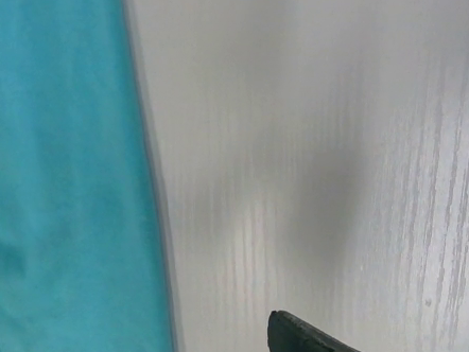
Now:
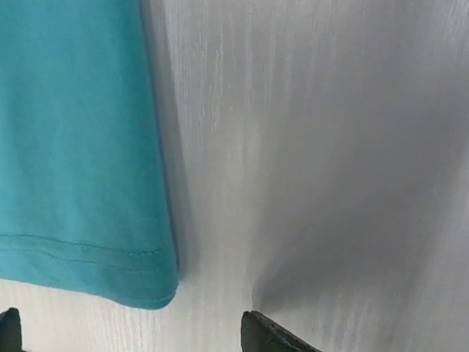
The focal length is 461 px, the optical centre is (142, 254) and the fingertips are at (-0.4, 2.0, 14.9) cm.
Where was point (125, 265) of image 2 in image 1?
out of view
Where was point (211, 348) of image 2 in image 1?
out of view
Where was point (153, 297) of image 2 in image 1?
out of view
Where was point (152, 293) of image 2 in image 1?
out of view
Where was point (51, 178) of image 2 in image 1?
[99, 328]
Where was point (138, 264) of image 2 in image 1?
out of view
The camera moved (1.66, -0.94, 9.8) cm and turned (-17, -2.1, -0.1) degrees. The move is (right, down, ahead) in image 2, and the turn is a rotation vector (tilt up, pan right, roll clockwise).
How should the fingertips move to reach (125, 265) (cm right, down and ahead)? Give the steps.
Match in image 1: out of view, so can't triangulate
Depth by eye ≈ 15.6 cm
Right of the camera = (x - centre x) * depth / focal length = (125 - 142) * 15.6 / 461 = -0.6 cm
Down from the camera = (y - centre y) * depth / focal length = (265 - 254) * 15.6 / 461 = 0.4 cm
From the fingertips = (right, down, depth) - fingertips = (-0.6, 0.4, 15.6) - (-0.4, 2.0, 14.9) = (-0.2, -1.6, 0.7) cm
Is that point where the fingertips would close? no
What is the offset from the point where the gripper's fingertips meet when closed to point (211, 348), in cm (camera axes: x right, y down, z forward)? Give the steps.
Match in image 1: out of view, so can't triangulate
Depth by eye ≈ 16.9 cm
Right of the camera = (x - centre x) * depth / focal length = (211 - 142) * 16.9 / 461 = 2.5 cm
Down from the camera = (y - centre y) * depth / focal length = (348 - 254) * 16.9 / 461 = 3.4 cm
From the fingertips = (right, down, depth) - fingertips = (2.5, 3.4, 16.9) - (-0.4, 2.0, 14.9) = (2.9, 1.4, 2.0) cm
Is that point where the fingertips would close? no
